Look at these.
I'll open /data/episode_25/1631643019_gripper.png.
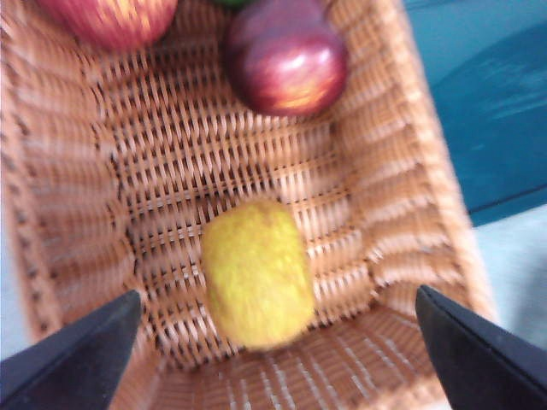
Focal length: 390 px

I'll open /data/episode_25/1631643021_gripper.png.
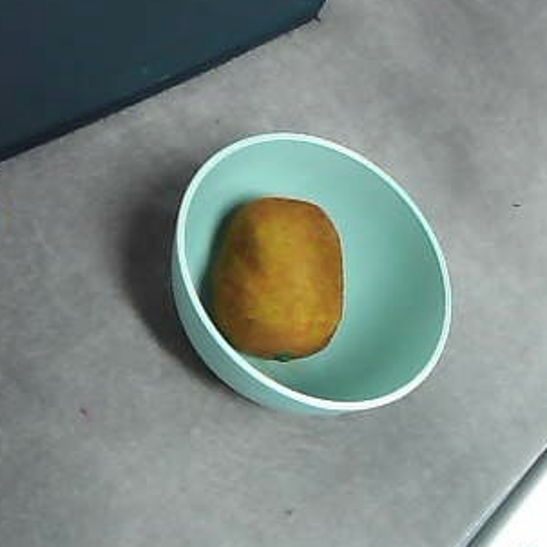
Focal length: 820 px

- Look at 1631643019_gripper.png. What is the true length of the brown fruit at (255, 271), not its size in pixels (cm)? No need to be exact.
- 7 centimetres
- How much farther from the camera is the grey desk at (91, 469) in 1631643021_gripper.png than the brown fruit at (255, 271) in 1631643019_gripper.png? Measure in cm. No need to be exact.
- 14 centimetres
